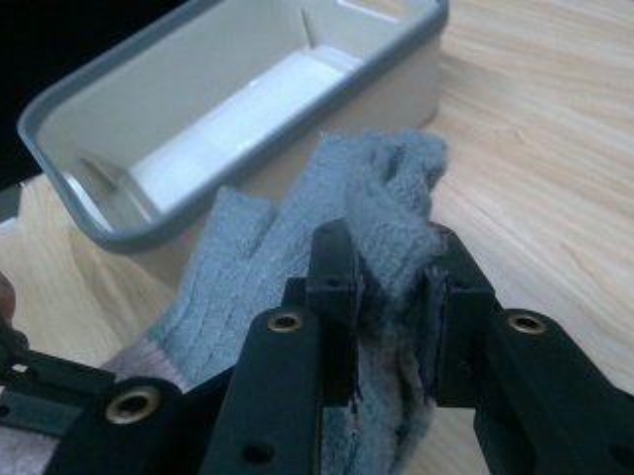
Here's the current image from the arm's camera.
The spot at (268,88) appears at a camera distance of 403 millimeters.
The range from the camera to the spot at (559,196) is 264 millimeters.
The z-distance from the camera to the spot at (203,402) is 65 millimeters.
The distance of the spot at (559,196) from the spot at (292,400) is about 265 millimeters.
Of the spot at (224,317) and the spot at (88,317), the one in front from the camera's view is the spot at (224,317).
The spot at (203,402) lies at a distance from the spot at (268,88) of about 377 millimeters.
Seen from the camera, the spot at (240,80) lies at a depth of 405 millimeters.
